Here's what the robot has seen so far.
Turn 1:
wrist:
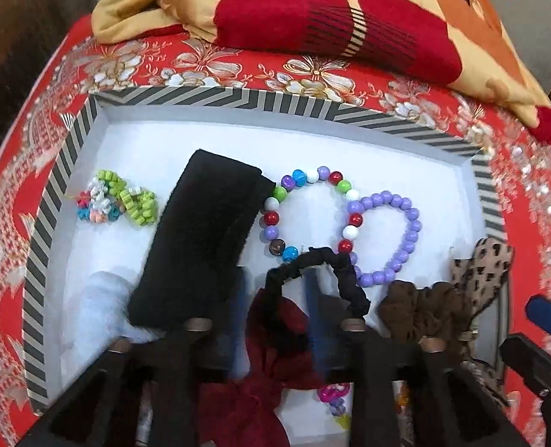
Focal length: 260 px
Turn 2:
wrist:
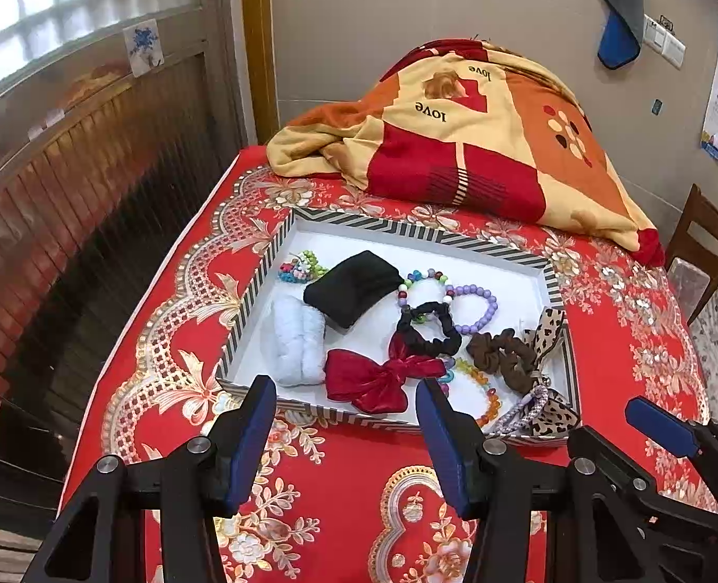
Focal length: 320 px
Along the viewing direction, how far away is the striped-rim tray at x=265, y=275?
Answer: I'd say 32.2 cm.
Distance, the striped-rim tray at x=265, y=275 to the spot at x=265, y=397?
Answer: roughly 23.2 cm
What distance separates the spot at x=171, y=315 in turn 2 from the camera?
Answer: Depth: 31.0 cm.
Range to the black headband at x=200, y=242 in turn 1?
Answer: It's 11.9 cm away.
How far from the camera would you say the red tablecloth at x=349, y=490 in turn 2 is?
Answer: I'd say 22.2 cm.
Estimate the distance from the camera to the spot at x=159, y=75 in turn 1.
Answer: The spot at x=159, y=75 in turn 1 sits about 19.4 cm away.
